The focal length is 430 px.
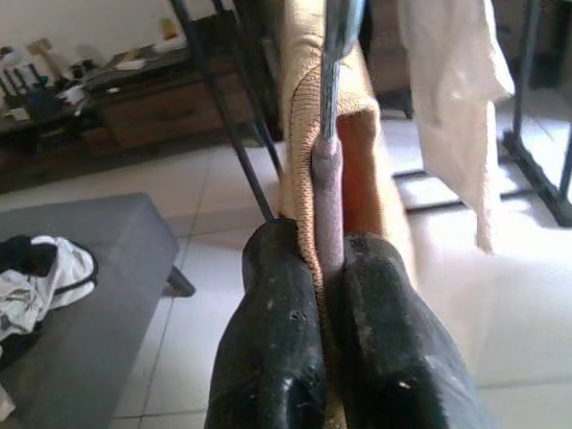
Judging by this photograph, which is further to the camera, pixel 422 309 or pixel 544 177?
pixel 544 177

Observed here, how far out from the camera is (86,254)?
80.5 cm

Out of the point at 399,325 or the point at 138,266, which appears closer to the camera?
the point at 399,325

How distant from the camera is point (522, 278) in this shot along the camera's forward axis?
918 mm

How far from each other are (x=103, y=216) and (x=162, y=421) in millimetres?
454

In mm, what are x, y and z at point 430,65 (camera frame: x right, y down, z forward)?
(258, -267, 744)

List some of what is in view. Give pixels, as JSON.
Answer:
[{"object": "hanger", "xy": [346, 20]}]

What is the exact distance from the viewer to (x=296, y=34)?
10.2cm

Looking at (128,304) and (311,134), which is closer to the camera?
(311,134)

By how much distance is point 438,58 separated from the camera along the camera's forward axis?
2.322 ft

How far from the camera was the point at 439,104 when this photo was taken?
78.3 centimetres

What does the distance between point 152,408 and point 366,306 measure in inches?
38.99

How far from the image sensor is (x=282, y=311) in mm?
63

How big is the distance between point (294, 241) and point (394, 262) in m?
0.018

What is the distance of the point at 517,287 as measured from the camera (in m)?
0.904

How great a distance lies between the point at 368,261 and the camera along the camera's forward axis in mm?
72

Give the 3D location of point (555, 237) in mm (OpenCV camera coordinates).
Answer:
(627, 53, 977)

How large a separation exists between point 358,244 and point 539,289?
977 millimetres
